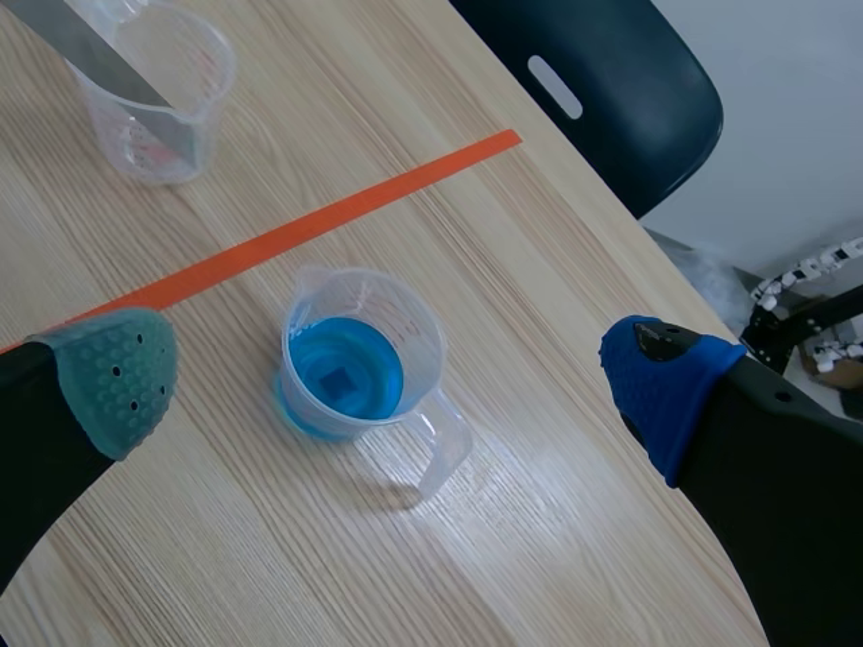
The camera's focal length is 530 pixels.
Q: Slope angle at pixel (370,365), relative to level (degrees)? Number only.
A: 23
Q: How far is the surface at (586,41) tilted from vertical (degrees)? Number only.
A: 27
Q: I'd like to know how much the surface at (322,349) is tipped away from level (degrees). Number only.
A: 29
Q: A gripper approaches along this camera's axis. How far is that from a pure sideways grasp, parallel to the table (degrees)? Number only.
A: 56
